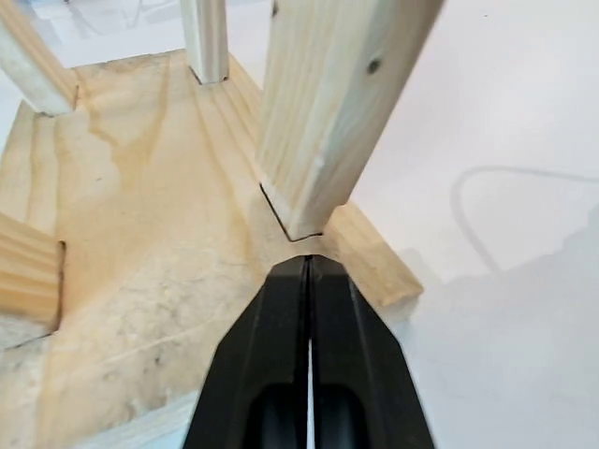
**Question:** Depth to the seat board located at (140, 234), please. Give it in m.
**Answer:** 0.114m

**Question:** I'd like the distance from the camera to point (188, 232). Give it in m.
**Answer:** 0.114m

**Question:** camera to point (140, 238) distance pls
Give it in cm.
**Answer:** 11.3cm

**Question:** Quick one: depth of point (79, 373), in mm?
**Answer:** 84mm

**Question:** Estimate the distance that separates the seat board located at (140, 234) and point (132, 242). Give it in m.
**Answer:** 0.004m

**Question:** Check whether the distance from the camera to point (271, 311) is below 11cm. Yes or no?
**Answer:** Yes

